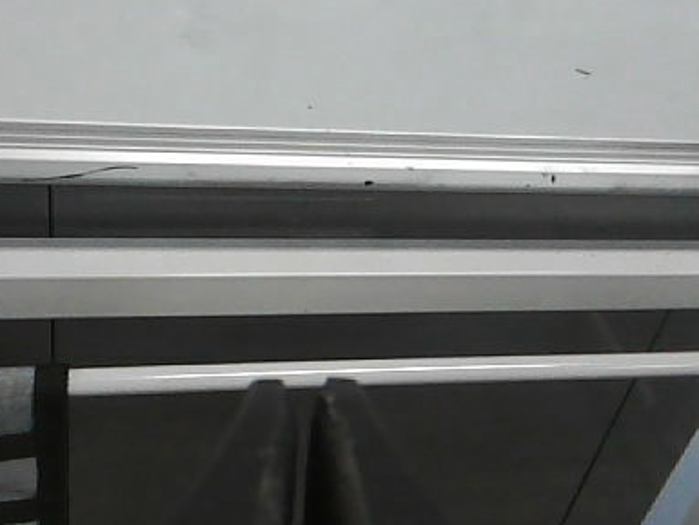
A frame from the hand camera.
Between point (496, 311) and point (491, 149), which is nearer the lens? Answer: Point (491, 149)
Between point (447, 366) and point (325, 77), which is nearer the lens? Answer: Point (325, 77)
Between point (48, 73) and point (369, 376), which is nearer the lens? Answer: Point (48, 73)
